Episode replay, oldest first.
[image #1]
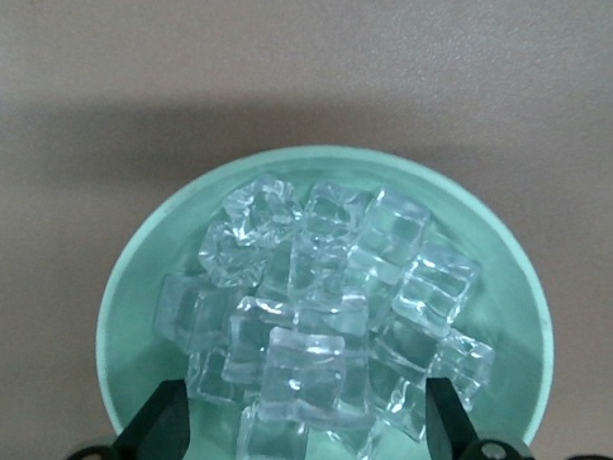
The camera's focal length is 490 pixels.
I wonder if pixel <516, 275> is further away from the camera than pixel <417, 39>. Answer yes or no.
no

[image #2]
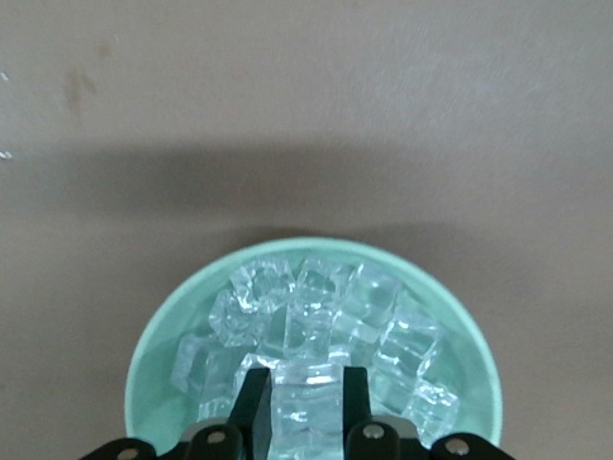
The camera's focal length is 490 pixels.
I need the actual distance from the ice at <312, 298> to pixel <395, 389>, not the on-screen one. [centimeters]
Somewhere around 5.2 centimeters.

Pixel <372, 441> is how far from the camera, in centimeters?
11.4 centimeters, roughly.

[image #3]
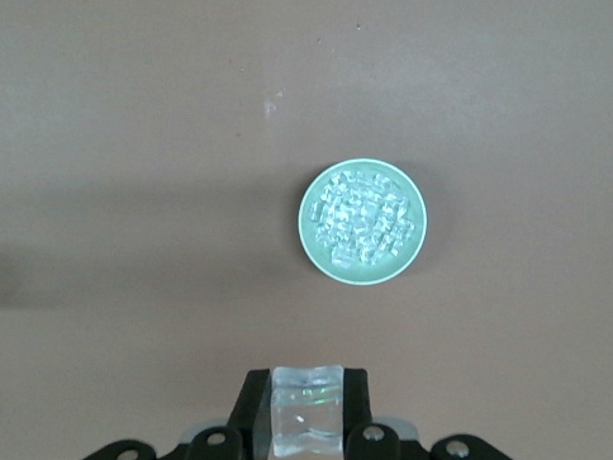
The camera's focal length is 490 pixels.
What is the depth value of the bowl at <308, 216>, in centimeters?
Around 53.5 centimeters.

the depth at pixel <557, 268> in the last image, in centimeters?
It's roughly 55.9 centimeters from the lens.

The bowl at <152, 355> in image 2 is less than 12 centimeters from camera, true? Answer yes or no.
no

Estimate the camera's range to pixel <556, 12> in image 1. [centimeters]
Roughly 16.2 centimeters from the viewpoint.

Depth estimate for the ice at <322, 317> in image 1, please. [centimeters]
I'd say 17.6 centimeters.

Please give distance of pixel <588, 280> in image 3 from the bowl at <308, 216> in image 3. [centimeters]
The distance is about 34.1 centimeters.

